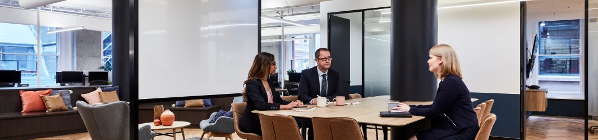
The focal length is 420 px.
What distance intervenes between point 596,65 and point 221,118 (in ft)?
18.7

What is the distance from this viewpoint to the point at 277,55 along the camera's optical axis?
19984 mm

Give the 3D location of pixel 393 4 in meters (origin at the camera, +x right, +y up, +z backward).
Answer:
(1.20, 0.83, -5.32)

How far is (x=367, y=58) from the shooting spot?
28.5 feet

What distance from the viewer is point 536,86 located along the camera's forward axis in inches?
388

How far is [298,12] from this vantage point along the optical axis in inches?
603

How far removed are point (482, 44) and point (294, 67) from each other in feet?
42.7

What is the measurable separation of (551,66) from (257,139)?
11575 millimetres

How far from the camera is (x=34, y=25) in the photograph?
522 inches

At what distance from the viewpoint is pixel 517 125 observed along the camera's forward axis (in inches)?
275

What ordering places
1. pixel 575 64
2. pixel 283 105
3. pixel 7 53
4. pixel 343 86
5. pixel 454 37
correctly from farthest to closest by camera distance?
pixel 7 53 → pixel 575 64 → pixel 343 86 → pixel 454 37 → pixel 283 105

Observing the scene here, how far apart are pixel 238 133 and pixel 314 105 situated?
77cm

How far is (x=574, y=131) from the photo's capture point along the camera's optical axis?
859cm

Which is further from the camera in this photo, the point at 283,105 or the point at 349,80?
the point at 349,80

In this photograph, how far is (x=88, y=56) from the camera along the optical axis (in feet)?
53.4

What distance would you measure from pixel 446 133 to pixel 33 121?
7.29 metres

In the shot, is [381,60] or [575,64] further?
[575,64]

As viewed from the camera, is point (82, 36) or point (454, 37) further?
point (82, 36)

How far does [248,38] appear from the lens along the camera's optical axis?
17.7 feet

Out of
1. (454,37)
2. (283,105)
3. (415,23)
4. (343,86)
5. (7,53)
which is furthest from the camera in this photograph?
(7,53)

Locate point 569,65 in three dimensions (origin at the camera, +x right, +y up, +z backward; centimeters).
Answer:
(775, 13, -1203)

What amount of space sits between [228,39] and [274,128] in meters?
2.10

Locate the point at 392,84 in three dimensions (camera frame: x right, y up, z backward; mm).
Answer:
(1180, -177, -5301)
